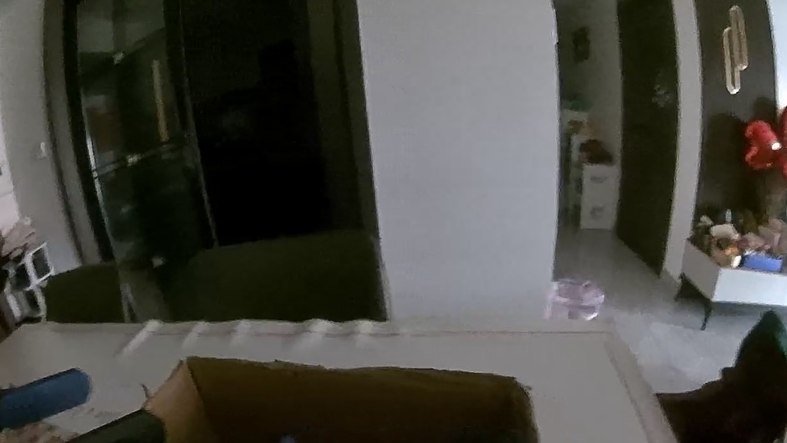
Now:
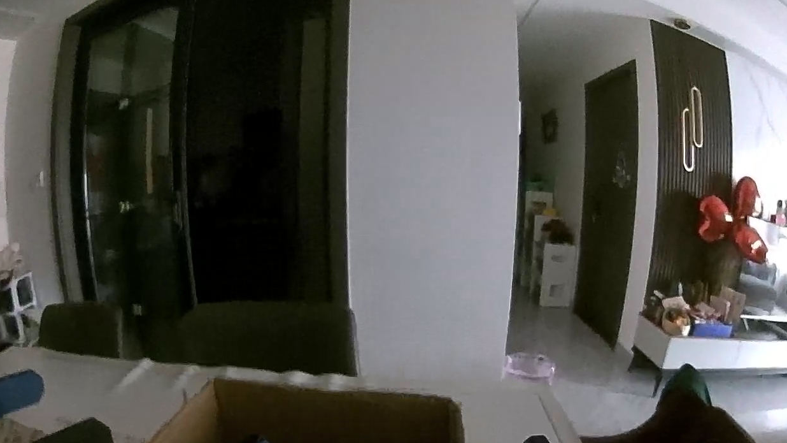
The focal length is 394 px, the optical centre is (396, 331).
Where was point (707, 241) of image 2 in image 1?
[754, 168]
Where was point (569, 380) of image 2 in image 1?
[617, 308]
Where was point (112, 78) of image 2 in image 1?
[103, 37]
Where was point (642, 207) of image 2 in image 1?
[685, 128]
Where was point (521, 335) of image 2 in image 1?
[563, 259]
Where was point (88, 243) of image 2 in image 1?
[99, 203]
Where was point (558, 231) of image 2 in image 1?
[597, 152]
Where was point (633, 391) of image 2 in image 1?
[681, 322]
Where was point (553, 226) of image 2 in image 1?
[591, 146]
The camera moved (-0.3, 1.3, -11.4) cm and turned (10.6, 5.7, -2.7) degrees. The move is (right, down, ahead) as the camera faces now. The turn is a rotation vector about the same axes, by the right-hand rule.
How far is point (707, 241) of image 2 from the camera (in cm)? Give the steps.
In image 1: (754, 168)
Lens distortion: too large to triangulate
Depth by eye ≈ 188.0 cm
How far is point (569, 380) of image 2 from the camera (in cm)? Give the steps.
In image 1: (617, 308)
Lens distortion: too large to triangulate
Depth by eye ≈ 218.5 cm
